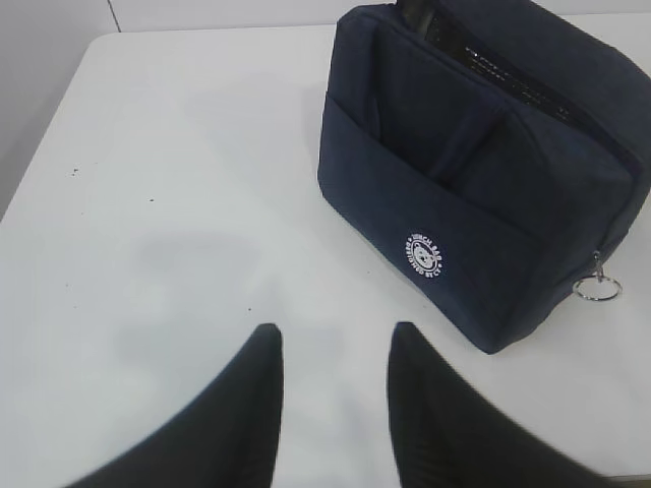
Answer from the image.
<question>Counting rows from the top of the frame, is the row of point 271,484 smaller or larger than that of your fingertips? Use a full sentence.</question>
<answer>The row number is larger for point 271,484.</answer>
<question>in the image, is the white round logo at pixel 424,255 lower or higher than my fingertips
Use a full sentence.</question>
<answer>In the image, the white round logo at pixel 424,255 appears higher than the fingertips.</answer>
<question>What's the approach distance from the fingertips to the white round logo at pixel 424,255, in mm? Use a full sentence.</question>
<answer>The white round logo at pixel 424,255 lies ahead of the gripper tips, along the gripper axis, by 232 mm.</answer>
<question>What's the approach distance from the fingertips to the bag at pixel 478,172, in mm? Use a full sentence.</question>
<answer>The bag at pixel 478,172 lies ahead of the gripper tips, along the gripper axis, by 196 mm.</answer>
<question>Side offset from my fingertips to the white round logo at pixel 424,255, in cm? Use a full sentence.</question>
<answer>Lining my fingers up with the white round logo at pixel 424,255 takes a sideways move of 6.8 cm right.</answer>
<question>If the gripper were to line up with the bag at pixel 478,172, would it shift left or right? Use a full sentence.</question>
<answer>To bring the tool in line with the bag at pixel 478,172, nudge it right.</answer>
